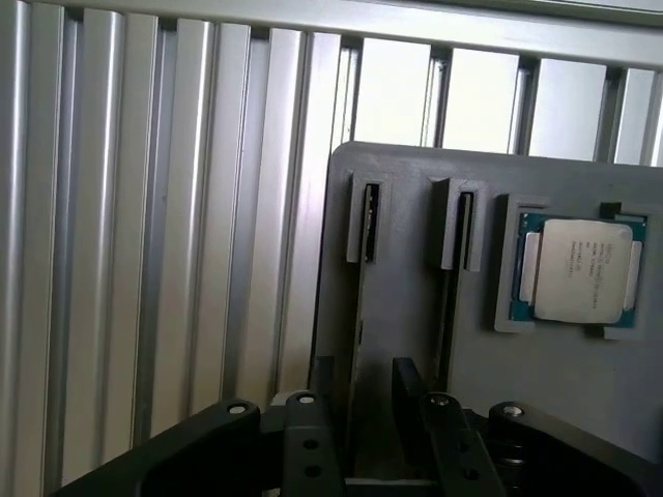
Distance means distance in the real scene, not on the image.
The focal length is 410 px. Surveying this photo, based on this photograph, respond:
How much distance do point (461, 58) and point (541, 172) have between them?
0.203ft

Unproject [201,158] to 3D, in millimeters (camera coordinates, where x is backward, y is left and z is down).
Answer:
(-184, 58, -43)

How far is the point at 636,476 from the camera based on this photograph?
2.94 inches

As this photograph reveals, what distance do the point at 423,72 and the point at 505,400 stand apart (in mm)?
152

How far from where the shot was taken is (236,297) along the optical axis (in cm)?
18.9

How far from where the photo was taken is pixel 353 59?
182mm

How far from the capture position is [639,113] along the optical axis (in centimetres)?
18.4

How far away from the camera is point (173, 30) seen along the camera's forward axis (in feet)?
0.60

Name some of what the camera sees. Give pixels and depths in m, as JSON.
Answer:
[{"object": "grey holder", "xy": [414, 311], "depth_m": 0.179}, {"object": "slats", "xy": [487, 93], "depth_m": 0.182}, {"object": "processor", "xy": [585, 267], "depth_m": 0.165}]

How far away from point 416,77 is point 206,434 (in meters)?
0.16

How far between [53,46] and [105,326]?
127 millimetres

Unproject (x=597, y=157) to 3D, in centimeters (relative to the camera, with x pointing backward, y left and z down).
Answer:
(-18.9, -12.5, -4.5)

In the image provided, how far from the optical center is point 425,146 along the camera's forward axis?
0.18 m

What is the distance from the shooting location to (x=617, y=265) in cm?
16.5

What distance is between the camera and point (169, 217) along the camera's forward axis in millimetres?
184
